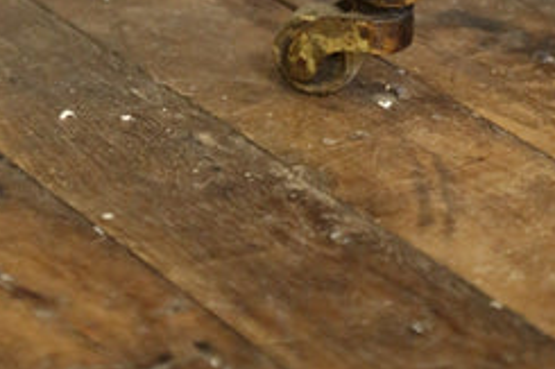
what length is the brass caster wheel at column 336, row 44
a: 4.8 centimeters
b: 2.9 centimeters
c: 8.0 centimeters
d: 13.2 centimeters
a
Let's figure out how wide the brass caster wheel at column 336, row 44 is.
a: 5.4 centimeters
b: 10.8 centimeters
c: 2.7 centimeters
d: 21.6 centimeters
c
